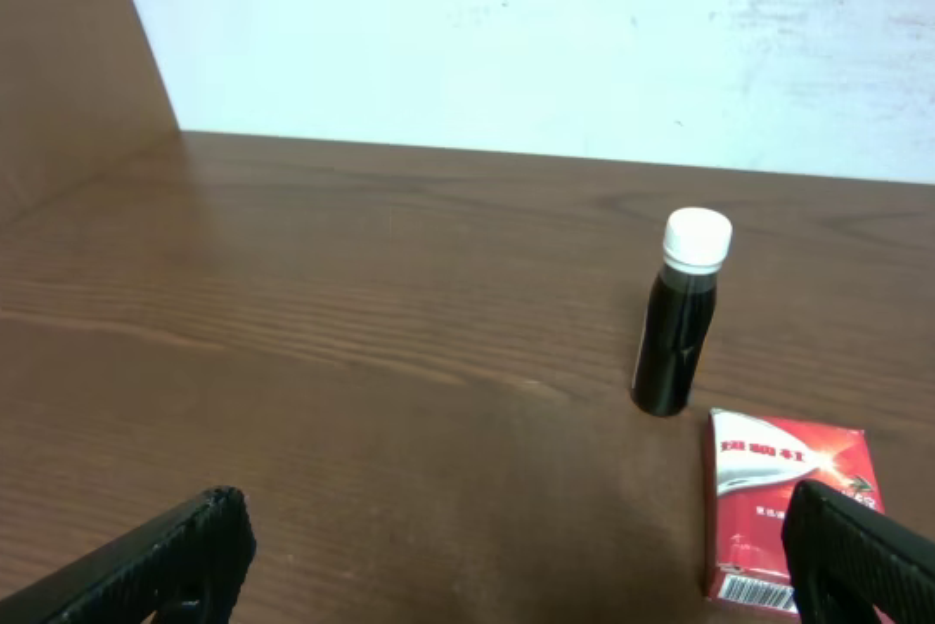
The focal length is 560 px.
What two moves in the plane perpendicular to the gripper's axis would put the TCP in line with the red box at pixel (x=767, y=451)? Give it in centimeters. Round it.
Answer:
right: 12 cm, down: 10 cm
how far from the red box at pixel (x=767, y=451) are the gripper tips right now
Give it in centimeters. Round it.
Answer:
20 cm
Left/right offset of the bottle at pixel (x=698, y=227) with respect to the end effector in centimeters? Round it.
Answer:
right: 9 cm
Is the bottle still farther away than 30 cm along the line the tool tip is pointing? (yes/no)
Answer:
no
